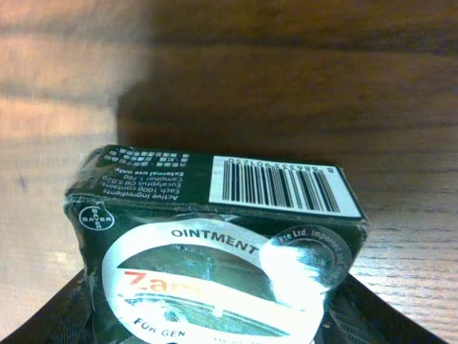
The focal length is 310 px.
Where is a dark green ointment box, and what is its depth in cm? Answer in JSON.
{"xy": [217, 238], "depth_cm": 5.9}
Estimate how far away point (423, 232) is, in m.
0.08
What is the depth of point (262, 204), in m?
0.06
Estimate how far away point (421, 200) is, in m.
0.08
